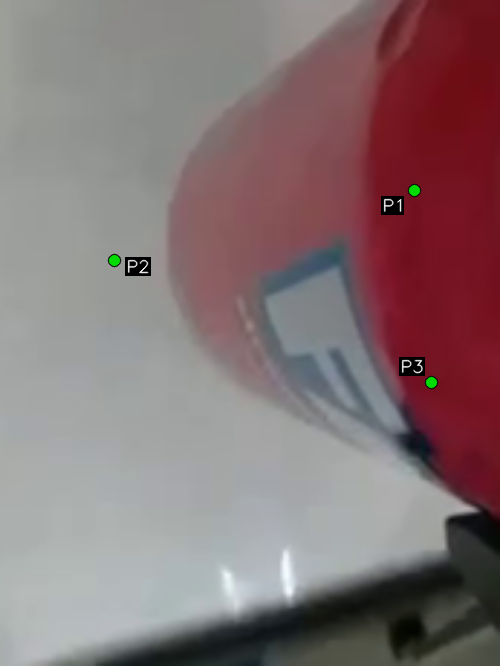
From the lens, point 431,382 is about 3.1 inches away.
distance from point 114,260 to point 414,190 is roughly 6.7 inches
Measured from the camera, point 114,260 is 9.4 inches away.
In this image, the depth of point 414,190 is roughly 2.9 inches.
